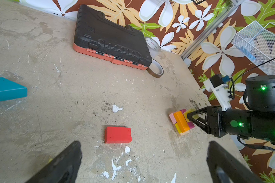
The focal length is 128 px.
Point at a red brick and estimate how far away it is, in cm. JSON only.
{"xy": [118, 134], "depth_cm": 28.9}
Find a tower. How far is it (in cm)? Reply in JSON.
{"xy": [174, 120], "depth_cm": 40.6}
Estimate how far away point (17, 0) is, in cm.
39.3
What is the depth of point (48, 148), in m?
0.222
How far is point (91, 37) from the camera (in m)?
0.364
